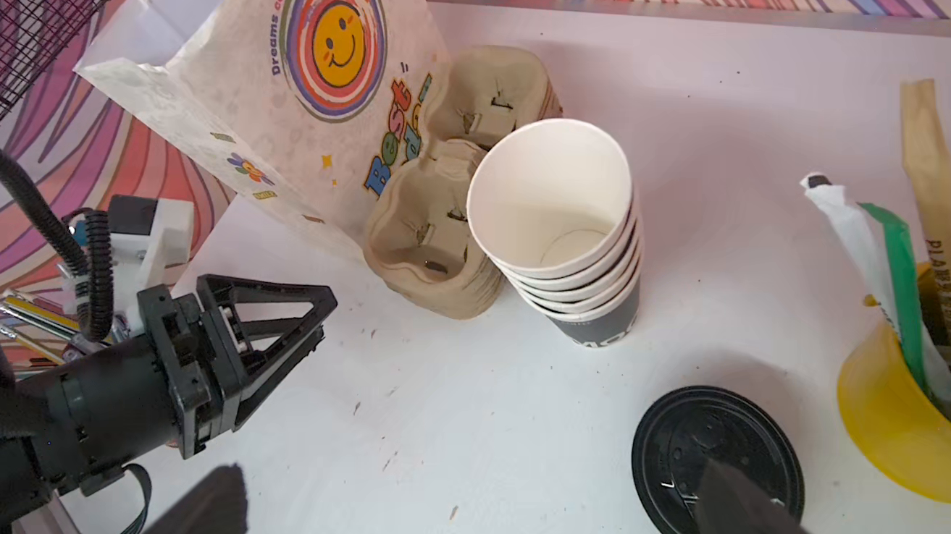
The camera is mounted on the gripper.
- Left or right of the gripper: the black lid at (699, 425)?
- Right
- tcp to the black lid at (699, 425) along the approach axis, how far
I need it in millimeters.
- About 161 mm
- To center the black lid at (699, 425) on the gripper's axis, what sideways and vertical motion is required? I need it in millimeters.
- Right: 145 mm, down: 162 mm
